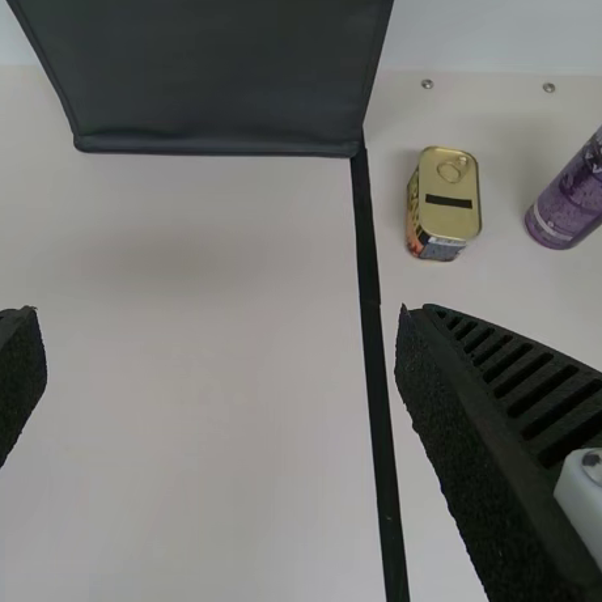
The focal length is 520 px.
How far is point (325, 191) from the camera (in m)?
0.520
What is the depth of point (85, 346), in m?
0.449
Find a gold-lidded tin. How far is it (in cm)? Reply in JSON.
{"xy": [444, 189], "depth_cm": 46.8}
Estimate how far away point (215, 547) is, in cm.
38.4
